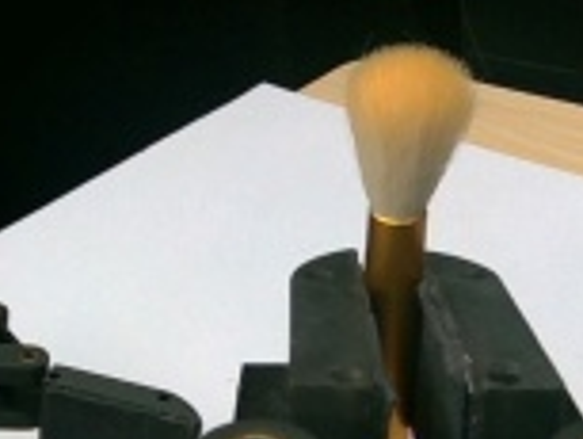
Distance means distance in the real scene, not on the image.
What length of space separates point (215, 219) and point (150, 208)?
0.054m

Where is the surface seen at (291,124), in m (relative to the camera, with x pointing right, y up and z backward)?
(0.000, 0.068, -0.602)

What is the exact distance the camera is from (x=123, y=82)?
139.4 cm

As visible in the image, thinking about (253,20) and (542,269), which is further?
(253,20)

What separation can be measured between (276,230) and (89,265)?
0.116m

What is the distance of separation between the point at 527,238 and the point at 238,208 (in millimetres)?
182

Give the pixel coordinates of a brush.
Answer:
(398, 173)

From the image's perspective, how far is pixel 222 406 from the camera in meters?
0.381

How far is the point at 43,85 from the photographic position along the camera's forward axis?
1.282 metres

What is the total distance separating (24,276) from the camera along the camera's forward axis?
51.1 cm

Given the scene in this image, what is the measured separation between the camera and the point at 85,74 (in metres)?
1.333

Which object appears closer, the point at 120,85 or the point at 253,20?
the point at 120,85

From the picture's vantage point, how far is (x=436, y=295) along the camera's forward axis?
9.6 cm

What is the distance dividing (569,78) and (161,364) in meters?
1.443

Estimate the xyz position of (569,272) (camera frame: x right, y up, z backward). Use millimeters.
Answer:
(137, -26, -402)

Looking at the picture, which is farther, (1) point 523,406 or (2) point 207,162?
(2) point 207,162

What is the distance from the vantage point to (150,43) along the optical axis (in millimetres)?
1417

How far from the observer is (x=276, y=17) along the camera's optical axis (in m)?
1.623
